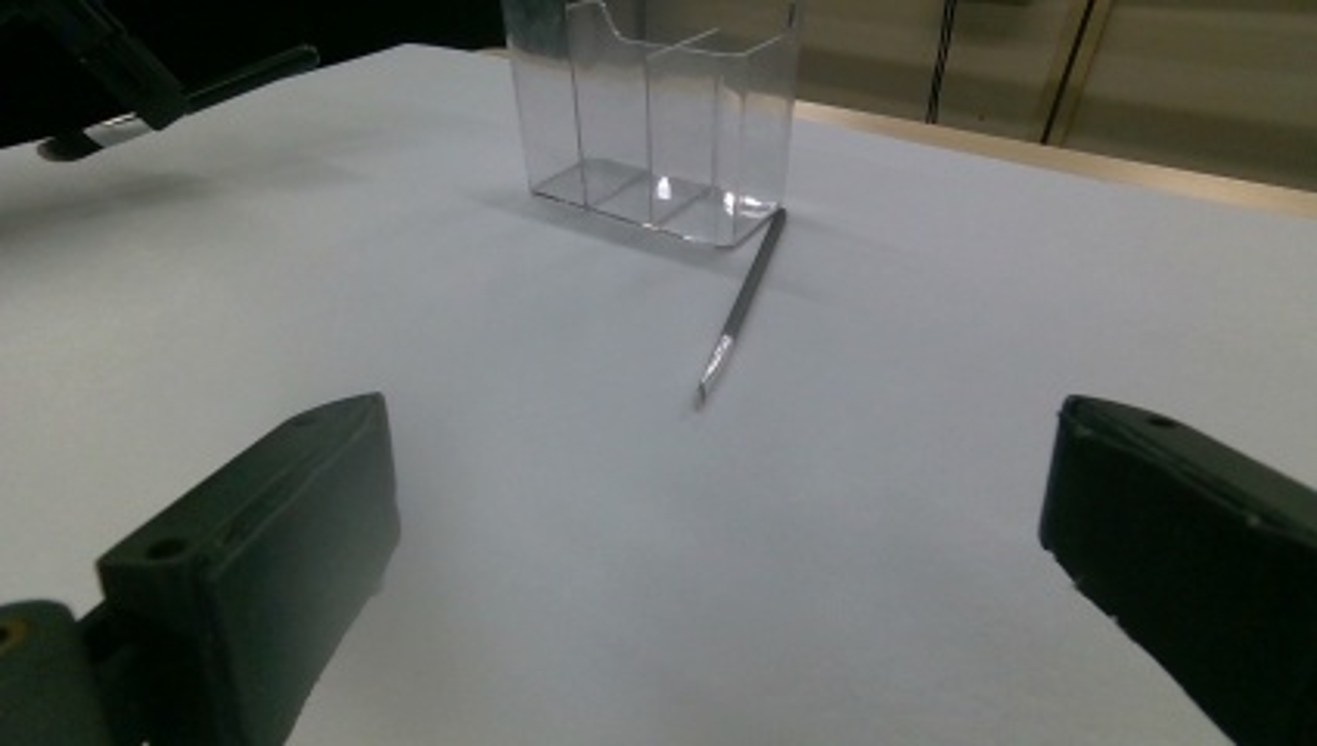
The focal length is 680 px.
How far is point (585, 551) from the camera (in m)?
0.18
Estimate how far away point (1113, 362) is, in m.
0.24
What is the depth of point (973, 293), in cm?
27.5
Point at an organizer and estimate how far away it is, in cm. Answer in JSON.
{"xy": [656, 94], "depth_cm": 28.1}
